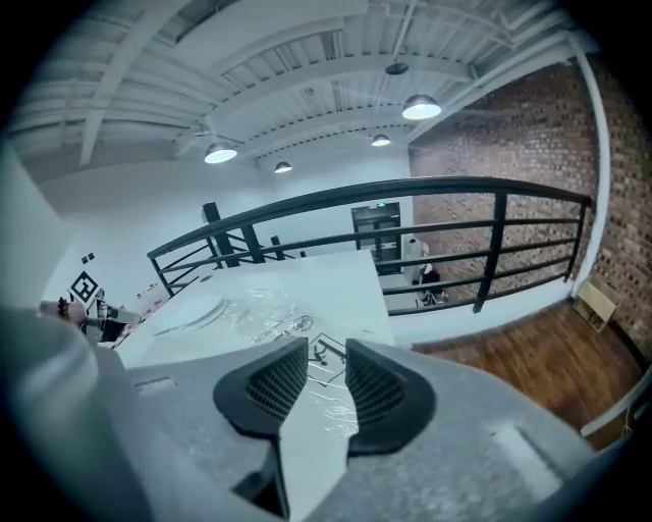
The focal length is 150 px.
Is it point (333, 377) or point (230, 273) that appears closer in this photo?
point (333, 377)

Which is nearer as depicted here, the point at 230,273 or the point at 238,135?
the point at 230,273

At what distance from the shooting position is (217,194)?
10.869 ft

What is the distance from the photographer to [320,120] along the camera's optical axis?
3.159 metres

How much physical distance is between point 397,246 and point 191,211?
702.3cm

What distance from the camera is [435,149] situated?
3018 mm

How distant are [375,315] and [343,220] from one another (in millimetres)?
5994

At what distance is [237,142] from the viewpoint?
330.9 cm

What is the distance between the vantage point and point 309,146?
15.828 ft

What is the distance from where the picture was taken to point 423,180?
1.841 feet

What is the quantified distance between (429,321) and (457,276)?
350.9cm

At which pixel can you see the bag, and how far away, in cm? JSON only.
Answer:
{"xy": [275, 306], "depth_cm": 34.2}

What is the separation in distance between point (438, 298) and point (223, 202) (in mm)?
6539

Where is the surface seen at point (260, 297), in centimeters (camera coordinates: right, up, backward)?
(-17.8, -9.1, -38.9)

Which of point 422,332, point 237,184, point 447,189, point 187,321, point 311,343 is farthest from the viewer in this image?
point 237,184

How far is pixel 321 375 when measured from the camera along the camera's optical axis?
178mm

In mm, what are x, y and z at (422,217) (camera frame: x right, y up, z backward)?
(3430, 1645, -4901)

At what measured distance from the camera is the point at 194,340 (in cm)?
26.5
